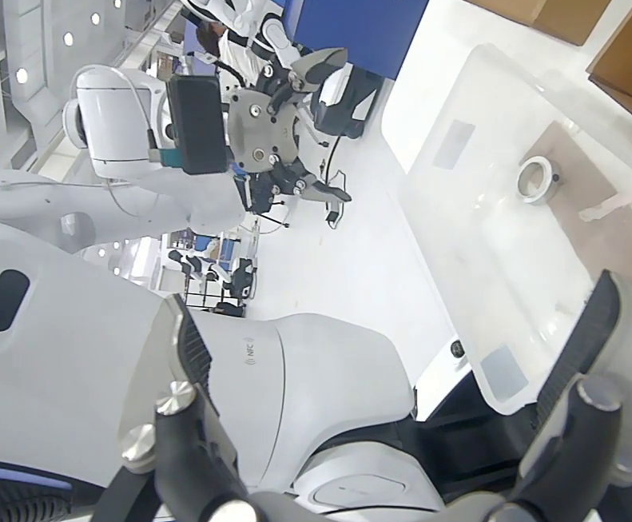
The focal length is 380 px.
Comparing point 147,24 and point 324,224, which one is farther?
point 147,24

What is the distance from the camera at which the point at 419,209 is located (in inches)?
18.08

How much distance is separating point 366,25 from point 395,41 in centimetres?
13.4

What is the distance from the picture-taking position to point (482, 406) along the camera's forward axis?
0.870 meters

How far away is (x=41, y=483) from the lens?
1.056ft

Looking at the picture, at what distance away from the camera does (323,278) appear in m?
2.742

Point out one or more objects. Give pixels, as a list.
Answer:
- ring (535, 177)

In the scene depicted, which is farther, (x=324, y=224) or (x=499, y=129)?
(x=324, y=224)

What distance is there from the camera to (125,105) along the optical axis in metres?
0.389

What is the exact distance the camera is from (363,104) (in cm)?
259.0

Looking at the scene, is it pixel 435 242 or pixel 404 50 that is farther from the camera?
pixel 404 50

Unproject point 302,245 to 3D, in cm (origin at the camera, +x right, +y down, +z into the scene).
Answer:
(-6.7, -13.4, 332.0)

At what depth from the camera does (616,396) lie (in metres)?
0.064

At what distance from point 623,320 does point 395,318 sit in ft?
5.843

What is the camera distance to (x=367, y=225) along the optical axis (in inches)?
89.75

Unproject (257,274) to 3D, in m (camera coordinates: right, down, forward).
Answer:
(-0.597, 0.157, 4.457)

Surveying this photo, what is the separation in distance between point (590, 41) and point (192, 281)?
4.335m

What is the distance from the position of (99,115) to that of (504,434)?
0.955 meters
